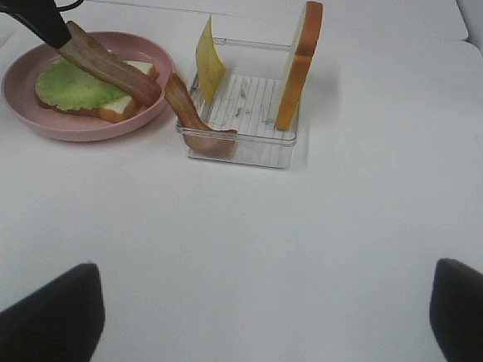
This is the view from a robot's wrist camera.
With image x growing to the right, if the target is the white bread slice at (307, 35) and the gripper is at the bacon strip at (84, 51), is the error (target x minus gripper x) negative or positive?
positive
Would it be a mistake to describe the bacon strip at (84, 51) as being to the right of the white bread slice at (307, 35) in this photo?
yes
